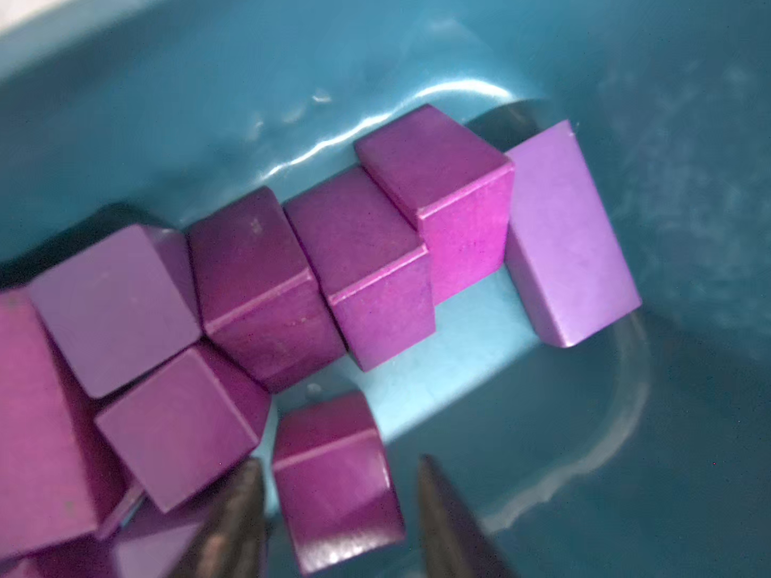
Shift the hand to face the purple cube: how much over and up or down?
left 0.002 metres, down 0.000 metres
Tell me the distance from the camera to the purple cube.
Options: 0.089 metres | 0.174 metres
0.089 metres
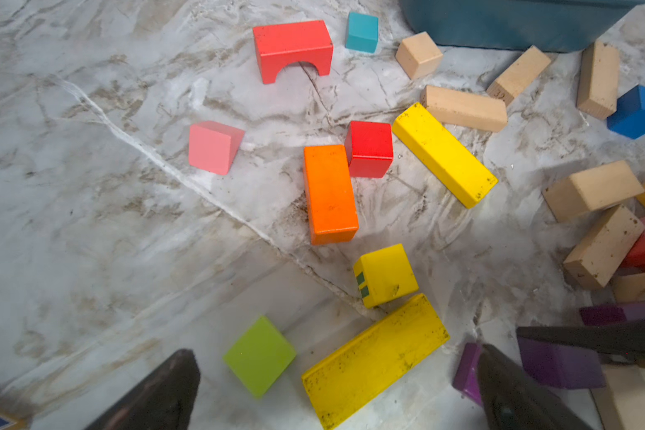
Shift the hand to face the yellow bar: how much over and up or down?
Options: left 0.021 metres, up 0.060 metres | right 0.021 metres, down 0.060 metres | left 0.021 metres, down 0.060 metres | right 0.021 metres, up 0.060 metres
right 0.021 metres, down 0.060 metres
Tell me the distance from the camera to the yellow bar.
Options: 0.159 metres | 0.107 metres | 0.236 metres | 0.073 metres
0.159 metres
